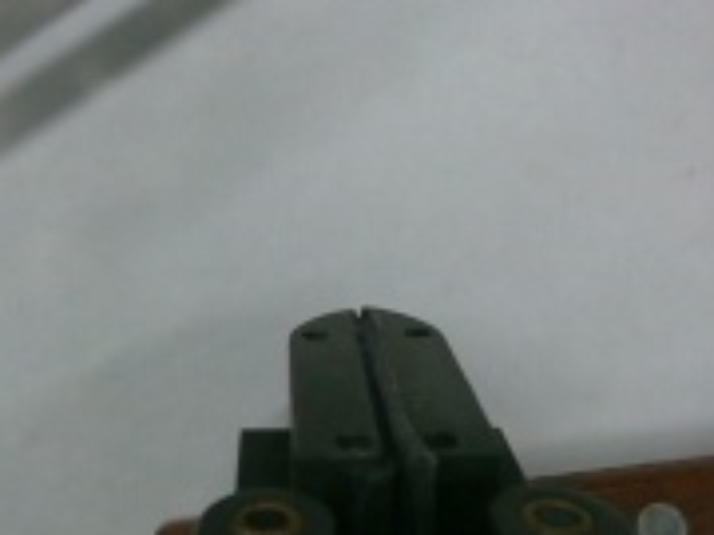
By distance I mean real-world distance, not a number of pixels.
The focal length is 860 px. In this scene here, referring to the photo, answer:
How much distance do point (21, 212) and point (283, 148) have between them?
0.038 meters

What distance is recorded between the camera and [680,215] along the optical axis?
0.122m

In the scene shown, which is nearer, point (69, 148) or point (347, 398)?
point (347, 398)

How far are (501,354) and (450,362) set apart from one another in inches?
1.20

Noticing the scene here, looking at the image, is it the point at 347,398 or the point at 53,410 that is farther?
the point at 53,410

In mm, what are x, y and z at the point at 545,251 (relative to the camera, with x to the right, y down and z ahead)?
(25, -2, 120)

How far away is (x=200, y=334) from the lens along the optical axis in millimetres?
116

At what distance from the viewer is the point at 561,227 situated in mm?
121

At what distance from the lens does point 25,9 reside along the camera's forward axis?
0.412 ft

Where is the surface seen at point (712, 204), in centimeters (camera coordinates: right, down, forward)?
(4.8, -0.8, 12.2)

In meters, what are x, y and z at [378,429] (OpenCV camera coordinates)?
(0.002, 0.015, 0.077)

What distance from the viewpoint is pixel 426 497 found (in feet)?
0.237

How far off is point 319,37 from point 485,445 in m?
0.072

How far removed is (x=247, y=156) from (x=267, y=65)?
0.55 inches

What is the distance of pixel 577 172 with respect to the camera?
123 millimetres

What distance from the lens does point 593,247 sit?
12.0 cm

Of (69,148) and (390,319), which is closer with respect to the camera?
(390,319)

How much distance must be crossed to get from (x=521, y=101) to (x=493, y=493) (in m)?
0.067

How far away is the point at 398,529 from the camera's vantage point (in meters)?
0.074

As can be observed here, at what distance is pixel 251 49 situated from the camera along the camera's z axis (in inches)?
4.94
